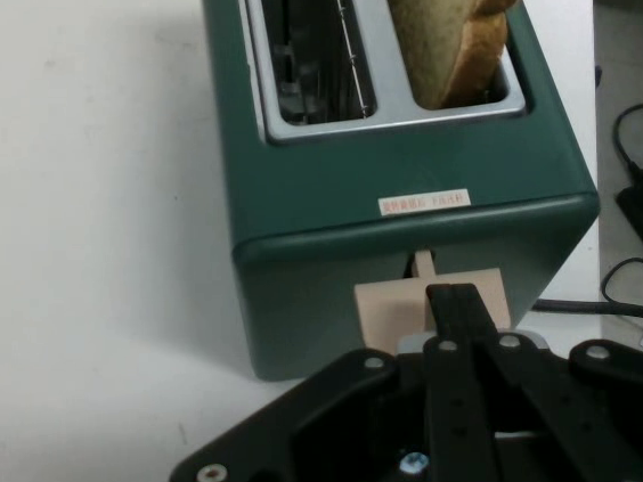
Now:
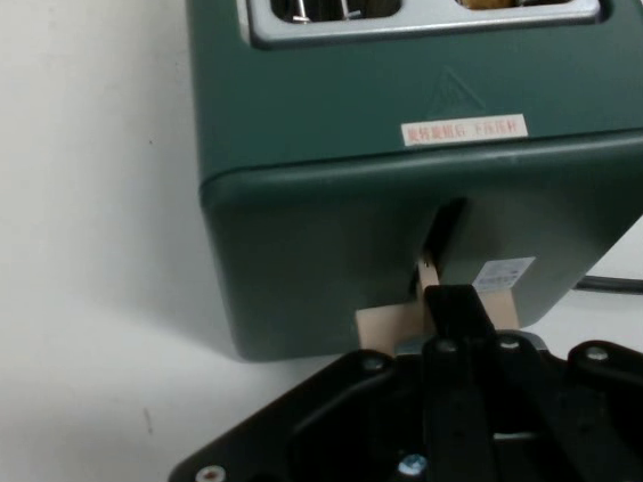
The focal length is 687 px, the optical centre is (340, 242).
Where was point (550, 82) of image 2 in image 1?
[487, 163]
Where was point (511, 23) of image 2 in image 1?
[458, 119]
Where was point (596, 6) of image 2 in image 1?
[523, 102]
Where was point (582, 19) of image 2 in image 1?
[512, 113]
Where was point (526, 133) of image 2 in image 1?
[469, 203]
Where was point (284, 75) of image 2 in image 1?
[291, 165]
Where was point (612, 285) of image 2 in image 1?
[569, 307]
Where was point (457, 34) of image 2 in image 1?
[418, 129]
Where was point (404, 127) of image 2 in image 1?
[380, 201]
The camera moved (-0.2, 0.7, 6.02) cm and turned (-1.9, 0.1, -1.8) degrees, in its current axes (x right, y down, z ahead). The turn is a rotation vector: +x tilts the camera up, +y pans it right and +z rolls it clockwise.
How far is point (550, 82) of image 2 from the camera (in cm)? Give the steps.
In image 1: (487, 163)
Lens distortion: small
With the camera's turn undone = (487, 163) rotated by (1.9, -0.1, 1.8) degrees = (489, 145)
Shift in y = 145 - 82 = 63 px
Pixels from centre = 145 - 242 = -97 px
Depth = (focal length * move down - pixels from centre * move ahead) / shift = (687 * 0.7 - (-97) * 6.02) / 63 = (480.9 - (-583.94)) / 63 = 1064.84 / 63 = 16.9 cm
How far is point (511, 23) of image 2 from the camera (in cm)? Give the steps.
In image 1: (458, 119)
Lens distortion: small
With the camera's turn undone = (458, 119) rotated by (1.9, -0.1, 1.8) degrees = (462, 99)
Shift in y = 99 - 23 = 76 px
Pixels from centre = 99 - 242 = -143 px
Depth = (focal length * move down - pixels from centre * move ahead) / shift = (687 * 0.7 - (-143) * 6.02) / 76 = (480.9 - (-860.86)) / 76 = 1341.76 / 76 = 17.7 cm
